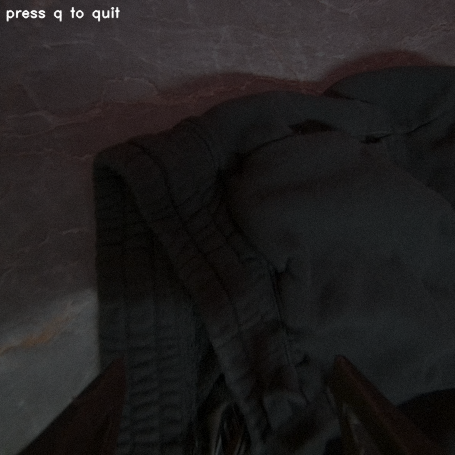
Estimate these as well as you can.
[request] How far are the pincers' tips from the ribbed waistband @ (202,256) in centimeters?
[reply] 5.2 cm
